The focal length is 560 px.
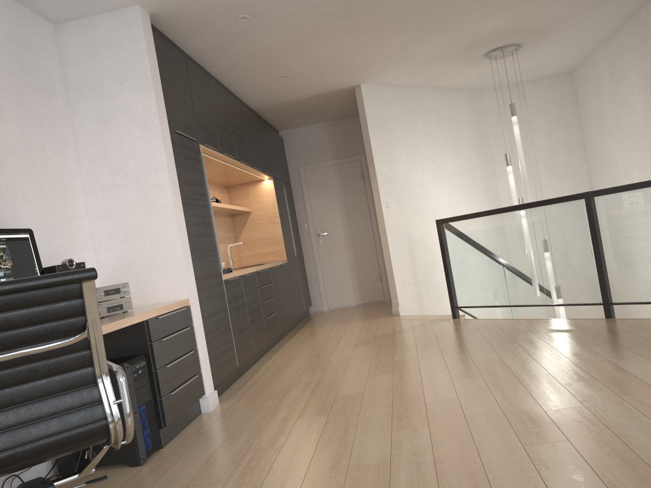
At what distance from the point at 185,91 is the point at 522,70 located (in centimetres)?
469

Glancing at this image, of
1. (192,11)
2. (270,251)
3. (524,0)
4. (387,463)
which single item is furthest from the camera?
(270,251)

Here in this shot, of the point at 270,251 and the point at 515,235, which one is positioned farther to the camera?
the point at 270,251

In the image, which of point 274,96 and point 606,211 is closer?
point 606,211

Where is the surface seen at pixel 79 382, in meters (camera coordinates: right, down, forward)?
(-0.77, 0.43, 1.77)

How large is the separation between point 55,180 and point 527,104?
6393 millimetres

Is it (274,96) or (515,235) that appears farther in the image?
(274,96)

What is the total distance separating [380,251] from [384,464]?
582cm

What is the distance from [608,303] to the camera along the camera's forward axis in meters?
4.37

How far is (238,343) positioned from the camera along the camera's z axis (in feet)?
14.9

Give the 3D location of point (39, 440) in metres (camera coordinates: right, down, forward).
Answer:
(-0.85, 0.59, 1.68)

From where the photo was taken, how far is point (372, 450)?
2.51 m

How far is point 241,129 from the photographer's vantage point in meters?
5.84

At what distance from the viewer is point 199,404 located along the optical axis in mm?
3657

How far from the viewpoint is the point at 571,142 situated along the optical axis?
7.72 meters

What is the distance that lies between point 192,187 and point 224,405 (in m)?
1.55

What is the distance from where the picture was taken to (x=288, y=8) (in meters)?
4.14

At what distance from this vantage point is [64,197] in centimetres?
353

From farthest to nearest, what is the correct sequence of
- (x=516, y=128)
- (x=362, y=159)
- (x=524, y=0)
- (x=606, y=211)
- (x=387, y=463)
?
(x=362, y=159) > (x=516, y=128) > (x=524, y=0) > (x=606, y=211) > (x=387, y=463)

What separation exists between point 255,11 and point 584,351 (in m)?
3.23

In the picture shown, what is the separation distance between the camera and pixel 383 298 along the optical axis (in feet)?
26.6

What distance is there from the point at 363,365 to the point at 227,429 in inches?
52.3

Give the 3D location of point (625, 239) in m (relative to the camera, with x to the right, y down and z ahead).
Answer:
(2.25, -0.03, 4.24)
